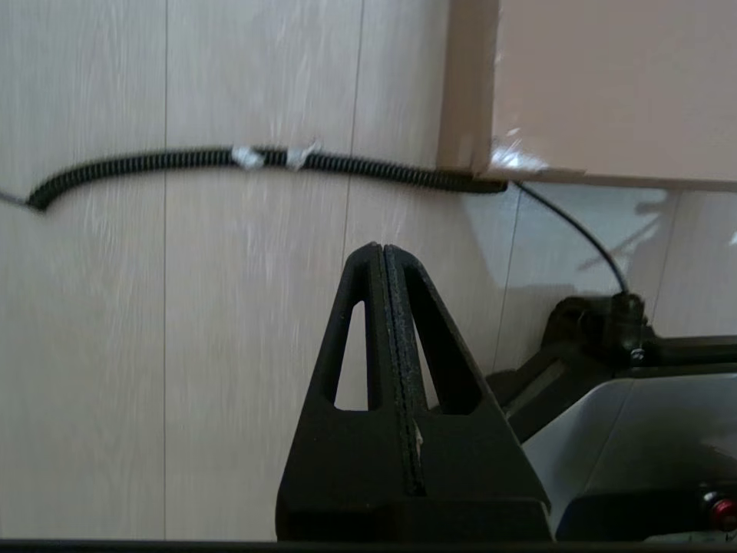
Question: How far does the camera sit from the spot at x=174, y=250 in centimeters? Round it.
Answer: 54

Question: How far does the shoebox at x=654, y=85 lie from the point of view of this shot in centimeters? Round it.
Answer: 44

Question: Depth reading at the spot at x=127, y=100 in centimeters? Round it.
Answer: 50

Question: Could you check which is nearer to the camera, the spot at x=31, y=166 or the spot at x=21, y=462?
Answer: spot at x=31, y=166

